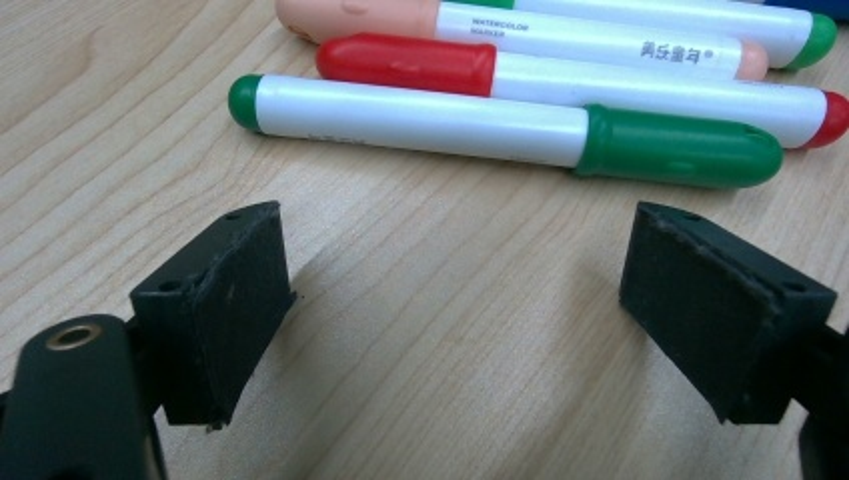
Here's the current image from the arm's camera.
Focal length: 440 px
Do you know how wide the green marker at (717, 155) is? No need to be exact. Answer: That'd be about 14 millimeters.
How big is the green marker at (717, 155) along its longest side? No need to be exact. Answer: I'd say 134 millimeters.
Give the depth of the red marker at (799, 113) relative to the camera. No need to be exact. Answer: About 106 millimeters from the camera.
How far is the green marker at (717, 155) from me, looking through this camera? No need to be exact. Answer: 100 millimeters, roughly.
